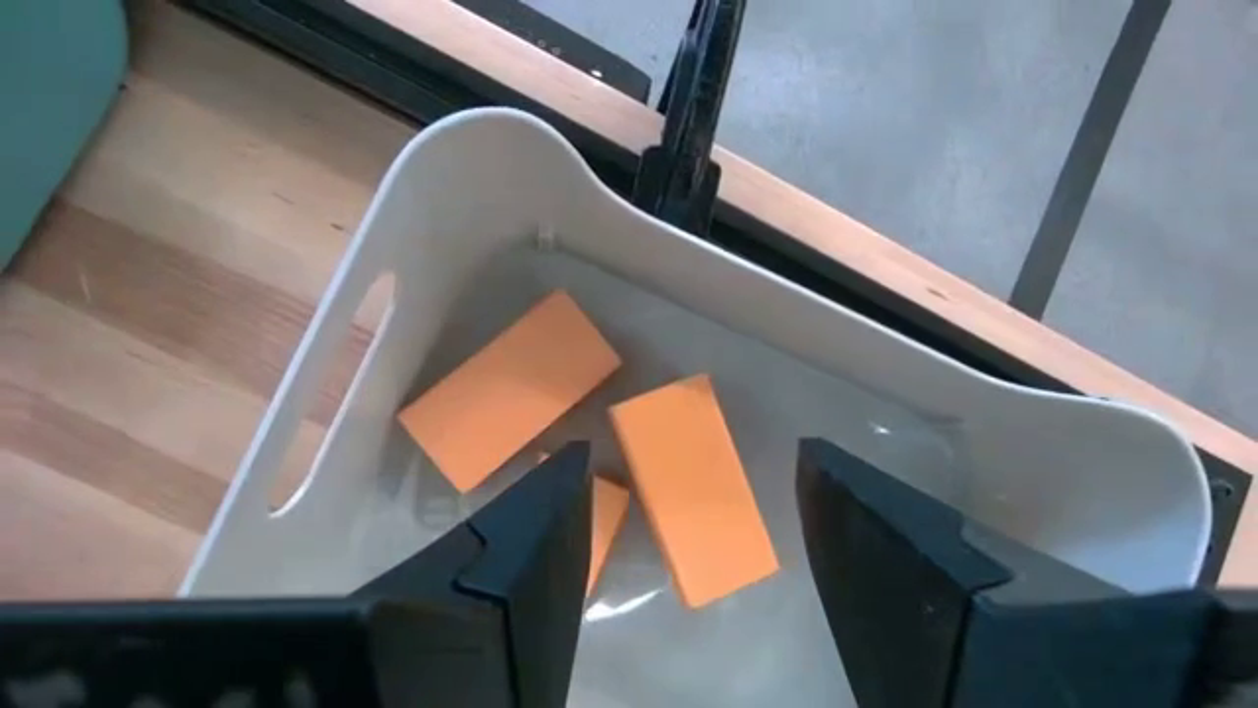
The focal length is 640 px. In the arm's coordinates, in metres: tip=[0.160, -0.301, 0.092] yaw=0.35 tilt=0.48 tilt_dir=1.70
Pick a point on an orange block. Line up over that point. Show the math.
Orange block: at (692, 484)
Spot straight below the gripper: (647, 449)
Error right in the picture ≈ 0.013 m
Error up in the picture ≈ -0.010 m
Picture right, in the arm's axes = (cos(yaw), sin(yaw)) = (cos(0.35), sin(0.35)) = (0.939, 0.343)
Picture up, in the arm's axes = (-sin(yaw), cos(yaw)) = (-0.343, 0.939)
Move = error right × picture right + error up × picture up = 0.013 × (0.939, 0.343) + (-0.010) × (-0.343, 0.939) = (0.016, -0.005) m
Goal = tip + move = (0.160, -0.301) + (0.016, -0.005) = (0.176, -0.306) m
Distance to move = √(0.016² + (-0.005)²) = 0.017 m
Already lined up (within 0.02 m)? 0.017 < 0.02, so yes
